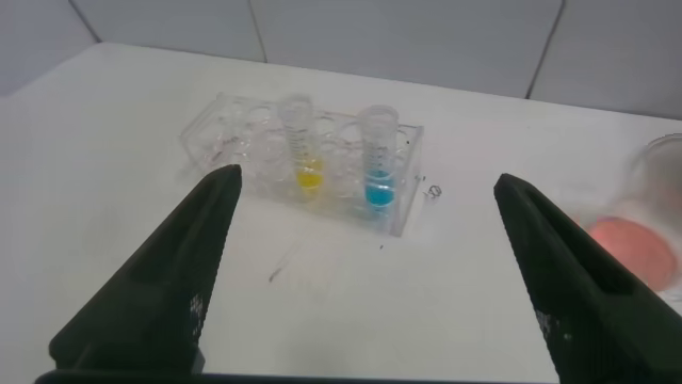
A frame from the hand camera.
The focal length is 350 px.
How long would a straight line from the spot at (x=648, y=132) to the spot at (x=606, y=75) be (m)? 0.083 meters
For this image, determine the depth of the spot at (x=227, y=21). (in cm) 53.6 centimeters
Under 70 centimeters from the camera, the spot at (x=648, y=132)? yes
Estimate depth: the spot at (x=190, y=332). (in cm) 8.0 centimeters
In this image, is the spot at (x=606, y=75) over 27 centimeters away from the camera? yes
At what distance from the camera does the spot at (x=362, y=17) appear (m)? 0.454 meters
